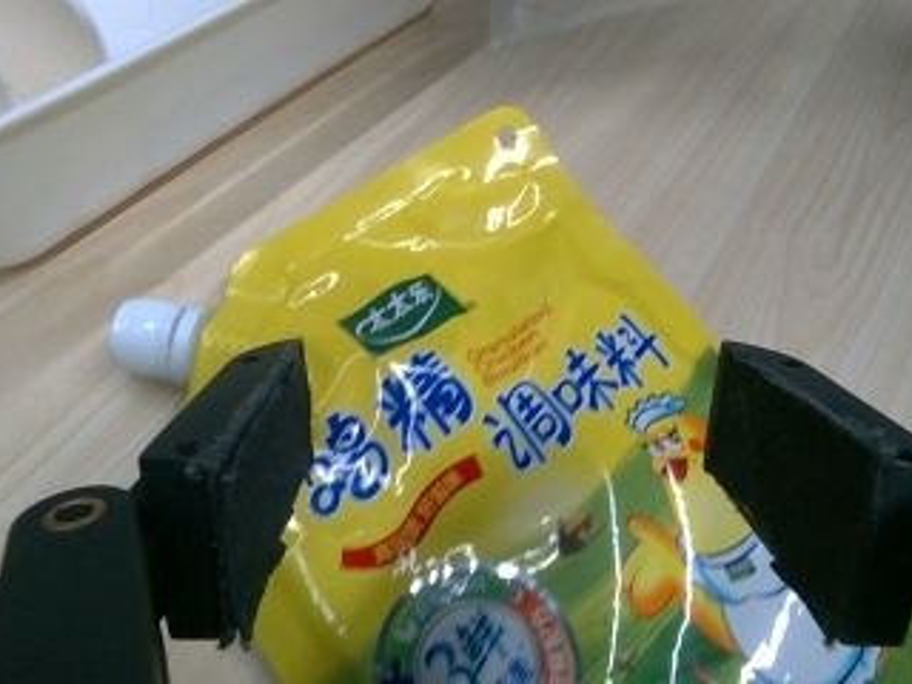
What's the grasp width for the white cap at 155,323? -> 21 millimetres.
